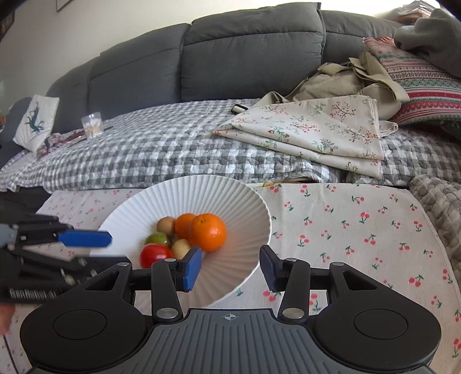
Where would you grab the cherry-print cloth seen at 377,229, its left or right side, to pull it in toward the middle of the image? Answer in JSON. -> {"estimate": "left"}
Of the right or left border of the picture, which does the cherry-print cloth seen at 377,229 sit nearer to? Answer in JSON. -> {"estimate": "right"}
